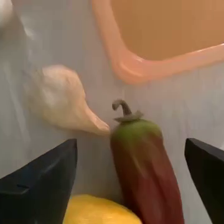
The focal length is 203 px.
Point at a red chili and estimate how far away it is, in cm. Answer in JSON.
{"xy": [144, 162], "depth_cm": 14.5}
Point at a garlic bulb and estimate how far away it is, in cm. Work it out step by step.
Location: (61, 100)
Opposite edges: (45, 119), (85, 95)
Span in the image = √((85 − 45)² + (119 − 95)²) = 47 px
Real span ≈ 3.3 cm
Distance = focal length × real span ÷ span in the image = 203 × 3.3 ÷ 47 = 14.3 cm
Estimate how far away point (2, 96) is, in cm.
16.2
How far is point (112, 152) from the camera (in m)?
0.163
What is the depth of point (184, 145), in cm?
17.9
